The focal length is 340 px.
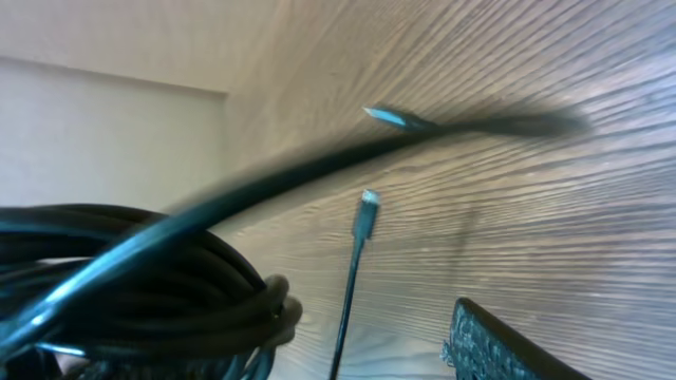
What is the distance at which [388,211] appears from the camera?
34.2 centimetres

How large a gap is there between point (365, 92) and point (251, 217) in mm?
459

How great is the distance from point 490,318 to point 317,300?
1.389 ft

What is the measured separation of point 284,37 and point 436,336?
0.504 metres

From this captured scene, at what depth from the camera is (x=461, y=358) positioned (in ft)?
0.287

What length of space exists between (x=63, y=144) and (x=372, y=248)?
2.595 ft

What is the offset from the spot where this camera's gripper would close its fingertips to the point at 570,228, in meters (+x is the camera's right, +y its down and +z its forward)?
(0.137, -0.011, 0.103)

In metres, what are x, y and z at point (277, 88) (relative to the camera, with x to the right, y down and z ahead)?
(-0.102, -0.177, 0.607)

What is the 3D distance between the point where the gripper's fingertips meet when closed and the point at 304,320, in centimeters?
45.3

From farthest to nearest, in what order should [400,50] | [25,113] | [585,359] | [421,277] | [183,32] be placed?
1. [25,113]
2. [183,32]
3. [400,50]
4. [421,277]
5. [585,359]

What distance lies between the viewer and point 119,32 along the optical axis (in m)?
0.653

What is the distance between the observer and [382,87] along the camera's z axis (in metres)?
0.348

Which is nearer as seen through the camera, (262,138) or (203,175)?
(262,138)

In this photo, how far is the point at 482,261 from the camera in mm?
249

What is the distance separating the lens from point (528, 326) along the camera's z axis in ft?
0.720

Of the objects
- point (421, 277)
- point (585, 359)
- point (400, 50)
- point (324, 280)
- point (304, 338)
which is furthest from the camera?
point (304, 338)

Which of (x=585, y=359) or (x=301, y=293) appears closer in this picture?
(x=585, y=359)

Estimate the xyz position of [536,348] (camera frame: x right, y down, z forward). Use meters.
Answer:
(0.039, 0.031, 0.065)

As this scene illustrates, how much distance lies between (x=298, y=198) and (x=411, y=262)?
0.255 m

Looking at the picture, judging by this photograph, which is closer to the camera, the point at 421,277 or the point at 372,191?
the point at 421,277

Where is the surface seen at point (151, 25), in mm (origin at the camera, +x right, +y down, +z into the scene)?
(-348, -308, 644)

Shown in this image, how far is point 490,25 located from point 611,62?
8.6 cm

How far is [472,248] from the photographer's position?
0.256 m

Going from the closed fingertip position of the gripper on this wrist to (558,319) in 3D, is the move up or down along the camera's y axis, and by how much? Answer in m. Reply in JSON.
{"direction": "down", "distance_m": 0.044}

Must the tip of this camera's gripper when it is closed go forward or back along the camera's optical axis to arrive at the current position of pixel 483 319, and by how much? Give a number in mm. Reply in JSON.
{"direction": "back", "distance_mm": 17}

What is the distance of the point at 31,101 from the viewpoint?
29.63 inches

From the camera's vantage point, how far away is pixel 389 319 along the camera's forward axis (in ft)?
1.120
